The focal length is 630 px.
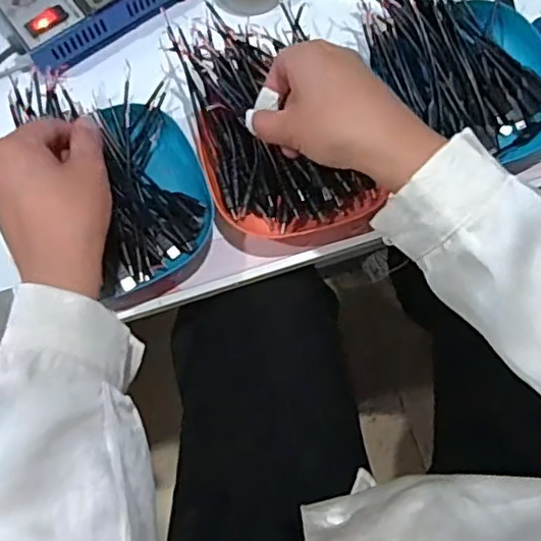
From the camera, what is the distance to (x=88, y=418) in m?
0.34

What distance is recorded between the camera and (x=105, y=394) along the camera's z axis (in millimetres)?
354

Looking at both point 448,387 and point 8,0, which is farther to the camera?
point 448,387

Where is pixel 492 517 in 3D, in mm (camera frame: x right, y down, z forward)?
(110, 119, 328)

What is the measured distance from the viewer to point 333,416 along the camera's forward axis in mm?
514

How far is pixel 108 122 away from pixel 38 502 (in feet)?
0.86

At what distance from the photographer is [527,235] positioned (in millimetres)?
317

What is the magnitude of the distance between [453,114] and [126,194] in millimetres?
249

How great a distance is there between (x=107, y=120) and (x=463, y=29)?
0.28 metres

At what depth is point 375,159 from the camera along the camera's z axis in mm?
336

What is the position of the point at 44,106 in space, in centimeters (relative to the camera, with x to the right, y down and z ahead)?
(-17.0, -12.6, 46.2)

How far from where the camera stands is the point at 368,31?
467 millimetres

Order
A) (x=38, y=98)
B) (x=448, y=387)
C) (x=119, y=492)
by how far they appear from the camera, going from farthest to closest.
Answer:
(x=448, y=387), (x=38, y=98), (x=119, y=492)

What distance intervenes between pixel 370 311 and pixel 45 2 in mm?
633

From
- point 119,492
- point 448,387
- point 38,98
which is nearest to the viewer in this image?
point 119,492

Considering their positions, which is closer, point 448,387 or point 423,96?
point 423,96

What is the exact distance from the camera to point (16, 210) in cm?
35.1

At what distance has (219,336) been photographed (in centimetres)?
49.1

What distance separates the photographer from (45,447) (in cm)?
32.7

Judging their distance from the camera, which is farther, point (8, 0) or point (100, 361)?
point (8, 0)

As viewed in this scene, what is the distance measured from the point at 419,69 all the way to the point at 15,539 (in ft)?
1.28

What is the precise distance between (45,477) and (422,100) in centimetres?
35.2

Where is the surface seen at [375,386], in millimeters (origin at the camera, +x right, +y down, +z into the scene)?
(152, 160, 938)
